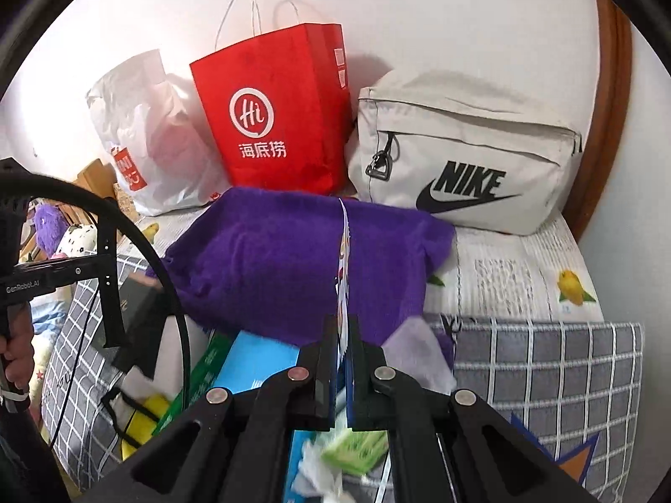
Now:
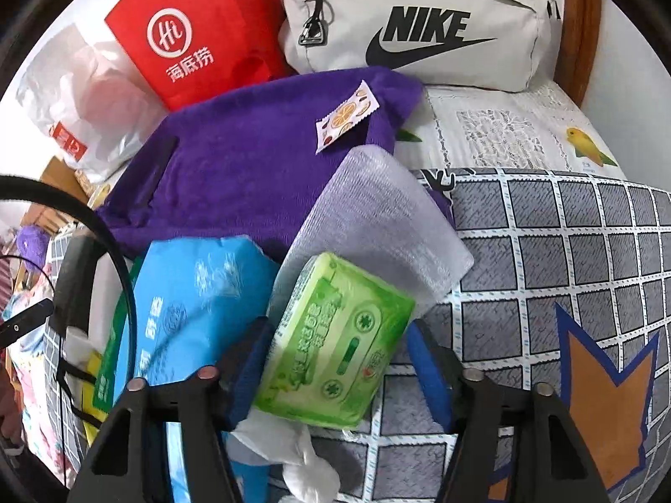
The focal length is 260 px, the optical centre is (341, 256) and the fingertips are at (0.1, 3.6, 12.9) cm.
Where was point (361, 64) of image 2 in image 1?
[411, 205]
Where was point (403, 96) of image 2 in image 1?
[439, 250]
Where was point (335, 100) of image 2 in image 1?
[385, 233]
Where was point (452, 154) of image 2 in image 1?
[464, 298]
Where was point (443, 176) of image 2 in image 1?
[455, 323]
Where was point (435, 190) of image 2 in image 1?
[446, 334]
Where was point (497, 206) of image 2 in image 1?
[485, 347]
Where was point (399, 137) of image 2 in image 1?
[429, 281]
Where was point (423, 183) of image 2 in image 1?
[440, 327]
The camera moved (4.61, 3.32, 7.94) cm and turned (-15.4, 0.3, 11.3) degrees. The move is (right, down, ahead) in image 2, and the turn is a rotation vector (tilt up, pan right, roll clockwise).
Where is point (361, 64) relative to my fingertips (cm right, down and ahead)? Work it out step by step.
In image 1: (411, 205)
Lens distortion: too large to triangulate
Estimated depth ≈ 21.5 cm
Right of the camera ≈ 2.1 cm
Down from the camera ≈ -20.0 cm
From the fingertips = (right, down, depth) − fingertips = (2.1, -20.0, 21.5) − (0.1, 3.6, 12.9) = (2.0, -23.6, 8.6) cm
Is that point where the fingertips would close? no
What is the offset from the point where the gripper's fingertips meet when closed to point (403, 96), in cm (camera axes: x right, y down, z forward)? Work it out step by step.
In image 1: (439, 250)
Lens distortion: too large to triangulate
Estimated depth ≈ 18.4 cm
Right of the camera ≈ 5.3 cm
Down from the camera ≈ -13.4 cm
From the fingertips = (right, down, depth) − fingertips = (5.3, -13.4, 18.4) − (0.1, 3.6, 12.9) = (5.2, -17.0, 5.5) cm
Is that point where the fingertips would close? no
